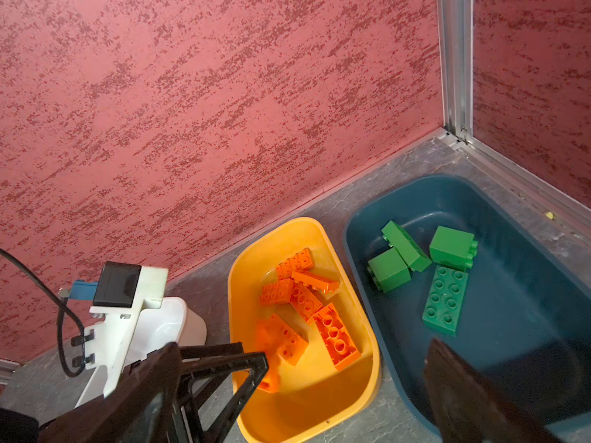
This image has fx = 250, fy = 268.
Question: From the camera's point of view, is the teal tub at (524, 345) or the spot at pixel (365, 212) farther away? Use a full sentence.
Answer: In terms of distance to the camera, between the spot at pixel (365, 212) and the teal tub at (524, 345) the larger belongs to the spot at pixel (365, 212).

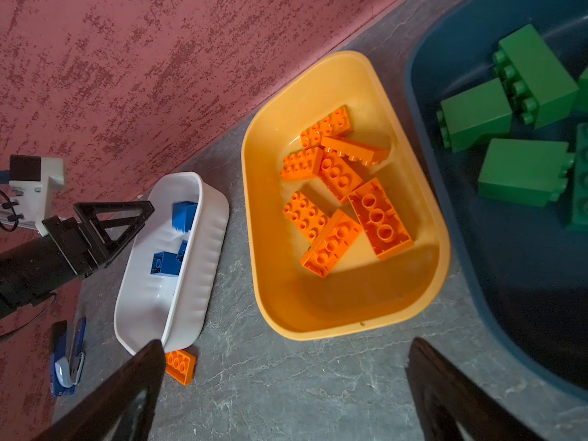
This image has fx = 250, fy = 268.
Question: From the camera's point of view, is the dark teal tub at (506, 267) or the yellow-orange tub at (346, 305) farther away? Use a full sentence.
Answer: In terms of distance to the camera, between the yellow-orange tub at (346, 305) and the dark teal tub at (506, 267) the larger belongs to the yellow-orange tub.

